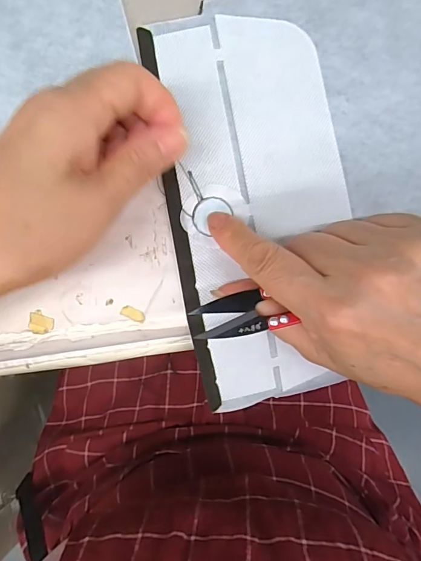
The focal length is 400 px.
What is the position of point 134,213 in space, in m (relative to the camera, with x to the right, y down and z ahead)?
(-0.044, -0.039, 0.231)

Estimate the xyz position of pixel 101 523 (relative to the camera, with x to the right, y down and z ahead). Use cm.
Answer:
(-6.9, 15.4, 25.4)

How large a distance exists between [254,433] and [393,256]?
279mm

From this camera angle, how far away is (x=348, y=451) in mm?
407

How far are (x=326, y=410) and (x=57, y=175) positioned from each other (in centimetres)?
36.9

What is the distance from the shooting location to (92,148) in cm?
17.3

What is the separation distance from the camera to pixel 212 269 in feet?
0.734

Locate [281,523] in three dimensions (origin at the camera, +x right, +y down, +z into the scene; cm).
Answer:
(4.4, 15.0, 24.7)

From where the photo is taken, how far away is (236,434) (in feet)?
1.278

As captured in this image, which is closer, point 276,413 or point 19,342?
point 19,342

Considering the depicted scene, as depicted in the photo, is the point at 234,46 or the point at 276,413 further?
the point at 276,413

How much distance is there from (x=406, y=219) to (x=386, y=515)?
0.310 metres

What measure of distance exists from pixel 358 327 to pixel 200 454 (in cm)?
23.7

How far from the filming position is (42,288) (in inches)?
8.97

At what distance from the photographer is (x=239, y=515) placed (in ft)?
0.839

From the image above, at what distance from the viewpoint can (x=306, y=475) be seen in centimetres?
34.1

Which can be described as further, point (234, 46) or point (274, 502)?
point (274, 502)

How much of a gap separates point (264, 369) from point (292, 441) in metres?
0.193

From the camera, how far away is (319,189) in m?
0.221

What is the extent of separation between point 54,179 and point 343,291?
0.126m

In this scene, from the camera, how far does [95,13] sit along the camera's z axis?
236 millimetres

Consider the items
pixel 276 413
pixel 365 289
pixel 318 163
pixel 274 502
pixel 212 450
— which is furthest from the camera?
pixel 276 413

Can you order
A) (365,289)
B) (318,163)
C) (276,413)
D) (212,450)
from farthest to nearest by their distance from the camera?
(276,413) > (212,450) > (318,163) > (365,289)
